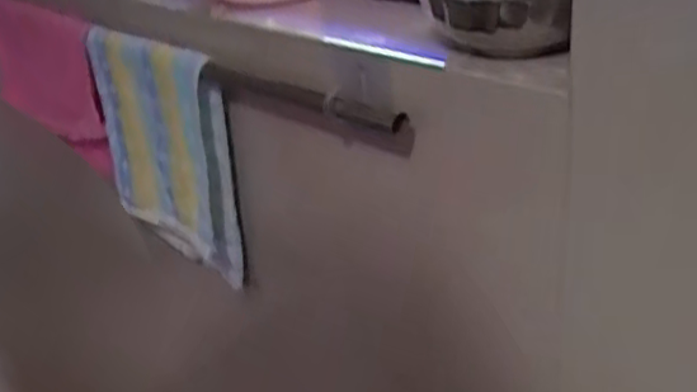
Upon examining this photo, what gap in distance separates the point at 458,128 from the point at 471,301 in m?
0.158

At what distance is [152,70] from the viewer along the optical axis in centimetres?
77.7

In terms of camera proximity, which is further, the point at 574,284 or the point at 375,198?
the point at 375,198

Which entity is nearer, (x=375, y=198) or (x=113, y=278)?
(x=375, y=198)

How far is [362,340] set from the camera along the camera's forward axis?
92.0 cm

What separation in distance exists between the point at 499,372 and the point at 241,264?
0.290 metres

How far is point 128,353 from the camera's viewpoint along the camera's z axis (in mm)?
1477

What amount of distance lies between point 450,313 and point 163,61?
37.2 cm

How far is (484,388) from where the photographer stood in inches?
30.63

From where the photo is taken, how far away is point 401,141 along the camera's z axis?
574 mm

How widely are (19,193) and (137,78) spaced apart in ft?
2.707

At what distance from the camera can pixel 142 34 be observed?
793mm

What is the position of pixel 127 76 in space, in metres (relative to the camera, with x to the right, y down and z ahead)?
(-0.237, -0.128, 0.828)

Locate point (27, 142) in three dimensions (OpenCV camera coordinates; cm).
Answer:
(-62.1, -10.3, 148.7)

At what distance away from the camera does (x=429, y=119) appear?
2.290 feet

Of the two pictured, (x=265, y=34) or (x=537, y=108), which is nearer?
(x=537, y=108)

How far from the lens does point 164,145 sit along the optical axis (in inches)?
31.59

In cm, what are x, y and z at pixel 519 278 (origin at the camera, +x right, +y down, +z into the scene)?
(13.7, 6.6, 61.6)

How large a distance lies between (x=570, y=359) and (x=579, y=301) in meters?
0.096

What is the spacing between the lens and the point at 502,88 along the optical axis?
0.529 meters

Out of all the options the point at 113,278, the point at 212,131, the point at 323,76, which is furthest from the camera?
the point at 113,278

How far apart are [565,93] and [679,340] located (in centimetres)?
24.8

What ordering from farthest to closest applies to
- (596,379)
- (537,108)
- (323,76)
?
(596,379)
(323,76)
(537,108)
